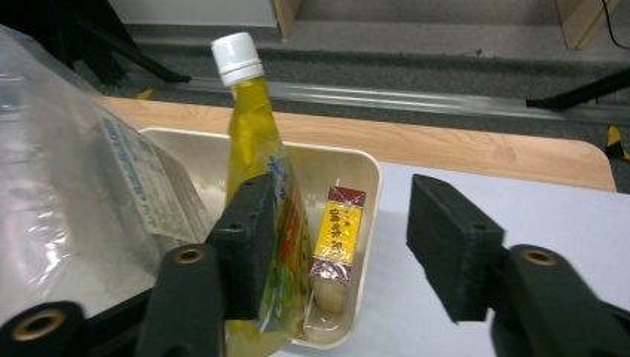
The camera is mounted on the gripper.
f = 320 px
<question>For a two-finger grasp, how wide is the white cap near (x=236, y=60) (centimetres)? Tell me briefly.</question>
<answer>Just about 1.9 centimetres.</answer>
